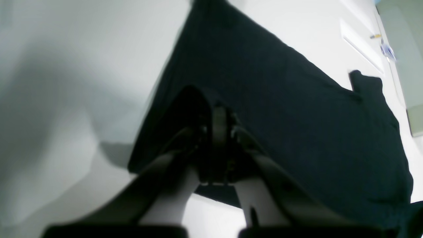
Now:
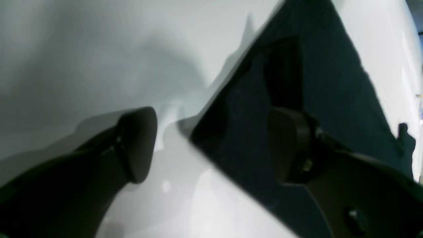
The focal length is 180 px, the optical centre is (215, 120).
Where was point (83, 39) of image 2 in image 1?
[26, 111]
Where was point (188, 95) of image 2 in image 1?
[118, 121]
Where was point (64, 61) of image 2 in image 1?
[17, 130]
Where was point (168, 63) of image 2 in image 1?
[95, 104]
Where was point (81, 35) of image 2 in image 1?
[24, 109]
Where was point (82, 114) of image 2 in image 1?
[39, 160]
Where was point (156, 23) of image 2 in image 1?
[77, 80]
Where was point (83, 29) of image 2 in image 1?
[24, 104]
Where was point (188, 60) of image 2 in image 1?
[111, 96]
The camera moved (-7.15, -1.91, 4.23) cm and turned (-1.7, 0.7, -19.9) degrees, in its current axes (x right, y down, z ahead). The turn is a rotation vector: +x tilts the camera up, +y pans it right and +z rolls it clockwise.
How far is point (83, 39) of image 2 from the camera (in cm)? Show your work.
Match in image 1: (26, 111)
Lens distortion: small
Without the rotation = (26, 111) rotated by (1.7, -0.7, 19.9) degrees = (36, 40)
Parallax in x = 36 - 83 = -47 px
Pixels from centre = 36 - 215 = -179 px
Depth = (focal length · move right - pixels from centre · move ahead) / parallax = (180 · (-7.15) - (-179) · 4.23) / (-47) = (-1287 - (-757.17)) / (-47) = -529.83 / (-47) = 11.3 cm
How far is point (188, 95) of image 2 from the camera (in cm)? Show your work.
Match in image 1: (118, 121)
Lens distortion: small
Without the rotation = (118, 121) rotated by (1.7, -0.7, 19.9) degrees = (121, 82)
Parallax in x = 121 - 188 = -67 px
Pixels from centre = 121 - 215 = -94 px
Depth = (focal length · move right - pixels from centre · move ahead) / parallax = (180 · (-7.15) - (-94) · 4.23) / (-67) = (-1287 - (-397.62)) / (-67) = -889.38 / (-67) = 13.3 cm
